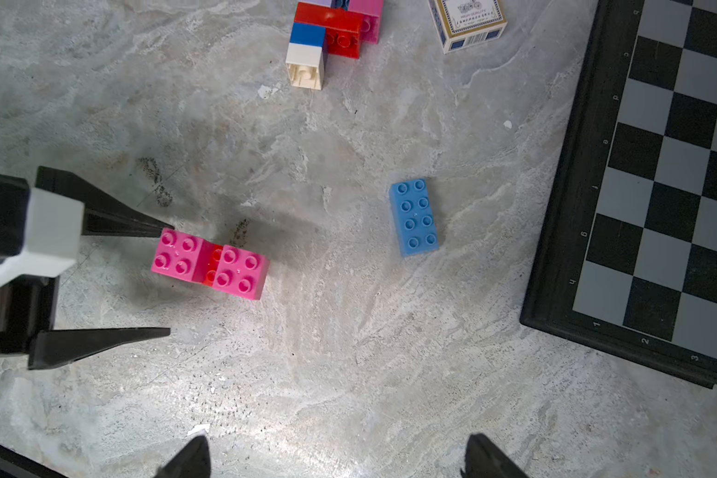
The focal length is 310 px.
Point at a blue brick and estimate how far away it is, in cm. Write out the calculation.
Position in the image: (413, 218)
Opposite edges: (406, 181), (421, 253)
Span in the image = √((421 - 406)² + (253 - 181)²) = 74 px
Physical span ≈ 6.3 cm
Depth = focal length · physical span / span in the image = 310 · 6.3 / 74 = 26.4 cm
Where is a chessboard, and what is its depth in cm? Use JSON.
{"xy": [672, 192], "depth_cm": 26.6}
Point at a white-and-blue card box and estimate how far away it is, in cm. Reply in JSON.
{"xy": [469, 21], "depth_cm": 30.4}
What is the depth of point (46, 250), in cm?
15.4
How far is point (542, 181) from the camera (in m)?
0.302
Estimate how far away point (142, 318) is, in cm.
29.5
